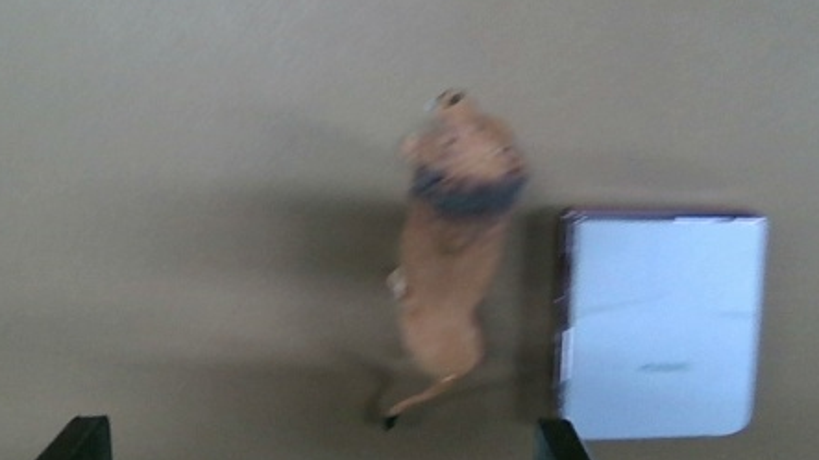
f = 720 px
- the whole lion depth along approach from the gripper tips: 5.3 cm
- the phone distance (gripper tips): 15.5 cm
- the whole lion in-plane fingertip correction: Right: 3.6 cm, up: 3.2 cm
